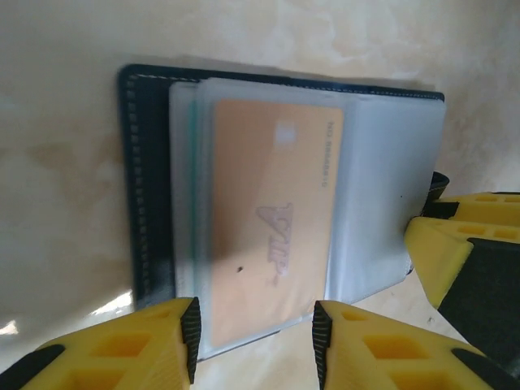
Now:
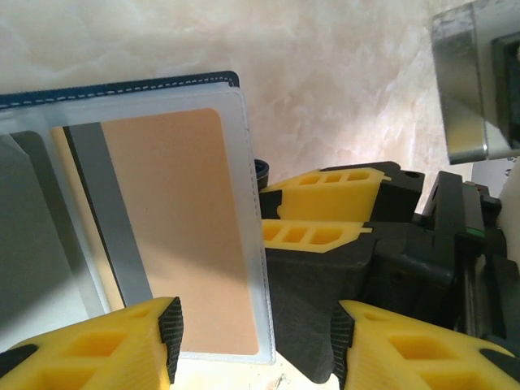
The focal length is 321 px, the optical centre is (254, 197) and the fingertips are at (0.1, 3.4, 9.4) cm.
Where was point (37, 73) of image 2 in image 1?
[333, 56]
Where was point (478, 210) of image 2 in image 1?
out of view
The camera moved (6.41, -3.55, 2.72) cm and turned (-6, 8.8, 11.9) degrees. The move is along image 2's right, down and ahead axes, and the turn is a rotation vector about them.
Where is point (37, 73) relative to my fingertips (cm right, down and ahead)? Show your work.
In image 1: (333, 56)
Lens distortion: small
With the camera's turn undone = (333, 56) rotated by (6, -8.8, -11.9) degrees = (250, 8)
Disparity in x = 250 - 37 = 213 px
Pixels from centre = 250 - 254 = -4 px
Depth = (focal length × move right - pixels from centre × move ahead) / disparity = (321 × 6.41 - (-4) × 2.72) / 213 = (2057.61 - (-10.88)) / 213 = 2068.49 / 213 = 9.7 cm
Right of the camera = (x - centre x) × depth / focal length = (37 - 254) × 9.7 / 321 = -6.6 cm
Down from the camera = (y - centre y) × depth / focal length = (73 - 197) × 9.7 / 321 = -3.7 cm
Offset = (right, down, depth) - fingertips = (-6.6, -3.7, 9.7) - (0.1, 3.4, 9.4) = (-6.7, -7.1, 0.3) cm
Between the fingers? no
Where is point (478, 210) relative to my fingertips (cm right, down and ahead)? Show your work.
In image 1: out of view, so can't triangulate
Estimated depth ≈ 11.2 cm
Right of the camera = (x - centre x) × depth / focal length = (478 - 254) × 11.2 / 321 = 7.8 cm
Down from the camera = (y - centre y) × depth / focal length = (210 - 197) × 11.2 / 321 = 0.5 cm
Offset = (right, down, depth) - fingertips = (7.8, 0.5, 11.2) - (0.1, 3.4, 9.4) = (7.7, -2.9, 1.8) cm
Between the fingers? no
